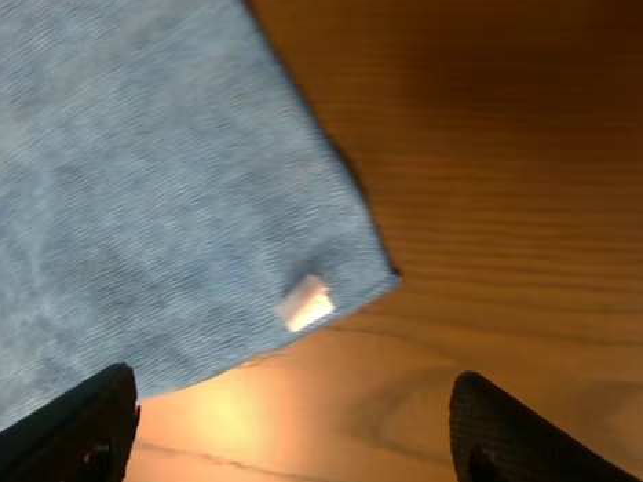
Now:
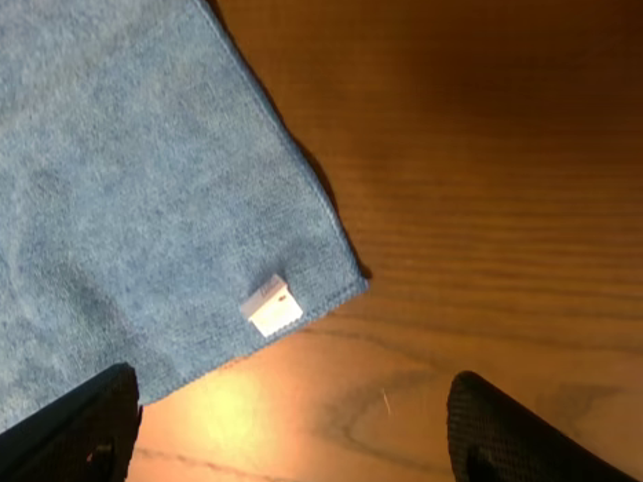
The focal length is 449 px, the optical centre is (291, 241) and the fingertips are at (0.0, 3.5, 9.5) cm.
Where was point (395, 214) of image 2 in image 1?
[414, 211]
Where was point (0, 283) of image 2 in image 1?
[20, 281]
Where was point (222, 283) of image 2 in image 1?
[251, 280]
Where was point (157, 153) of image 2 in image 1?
[186, 148]
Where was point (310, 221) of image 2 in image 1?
[343, 217]
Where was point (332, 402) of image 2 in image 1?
[360, 400]
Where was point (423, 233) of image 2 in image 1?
[448, 230]
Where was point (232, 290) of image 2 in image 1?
[261, 287]
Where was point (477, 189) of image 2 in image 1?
[495, 187]
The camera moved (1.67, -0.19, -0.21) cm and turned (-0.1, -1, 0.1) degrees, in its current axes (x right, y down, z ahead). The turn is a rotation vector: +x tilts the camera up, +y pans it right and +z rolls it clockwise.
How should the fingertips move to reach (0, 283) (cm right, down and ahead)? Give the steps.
Same point in image 1: (20, 281)
Lens distortion: small
Without the rotation = (20, 281) rotated by (0.1, 1, -0.1) degrees = (31, 280)
Parallax in x = 31 − 0 = 31 px
Pixels from centre = 31 − 291 = -260 px
Depth = (focal length × move right − pixels from centre × move ahead) ÷ parallax = (449 × 1.67 − (-260) × (-0.21)) ÷ 31 = (749.83 − 54.6) ÷ 31 = 695.23 ÷ 31 = 22.4 cm
Right of the camera ≈ -14.7 cm
Down from the camera ≈ 2.1 cm
Offset = (right, down, depth) − fingertips = (-14.7, 2.1, 22.4) − (0.0, 3.5, 9.5) = (-14.7, -1.4, 12.9) cm
Between the fingers? no
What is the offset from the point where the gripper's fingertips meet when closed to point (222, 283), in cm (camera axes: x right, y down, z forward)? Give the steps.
Same point in image 1: (251, 280)
Lens distortion: small
Without the rotation = (251, 280) rotated by (0.1, 1, -0.1) degrees = (259, 279)
Parallax in x = 259 − 222 = 37 px
Pixels from centre = 259 − 291 = -32 px
Depth = (focal length × move right − pixels from centre × move ahead) ÷ parallax = (449 × 1.67 − (-32) × (-0.21)) ÷ 37 = (749.83 − 6.72) ÷ 37 = 743.11 ÷ 37 = 20.1 cm
Right of the camera = (x − centre x) × depth ÷ focal length = (222 − 291) × 20.1 ÷ 449 = -3.1 cm
Down from the camera = (y − centre y) × depth ÷ focal length = (283 − 241) × 20.1 ÷ 449 = 1.9 cm
Offset = (right, down, depth) − fingertips = (-3.1, 1.9, 20.1) − (0.0, 3.5, 9.5) = (-3.1, -1.6, 10.6) cm
Between the fingers? no
